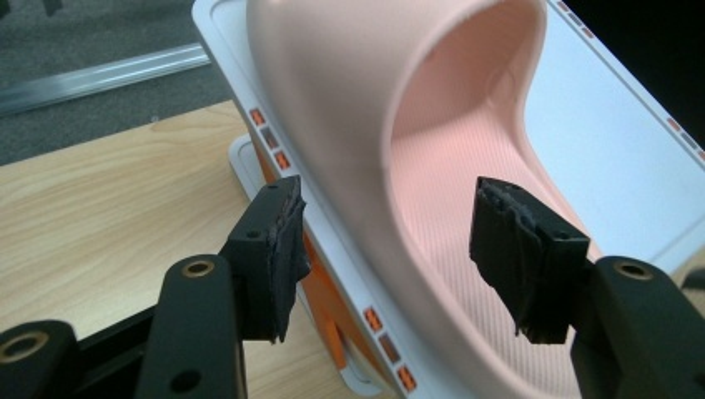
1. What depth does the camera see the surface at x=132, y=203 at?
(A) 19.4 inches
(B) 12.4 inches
B
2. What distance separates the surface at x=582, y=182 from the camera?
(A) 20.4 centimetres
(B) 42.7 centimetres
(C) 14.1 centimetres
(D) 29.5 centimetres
A
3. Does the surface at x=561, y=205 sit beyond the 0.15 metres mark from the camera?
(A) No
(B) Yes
B
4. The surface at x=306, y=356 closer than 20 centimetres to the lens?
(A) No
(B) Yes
A
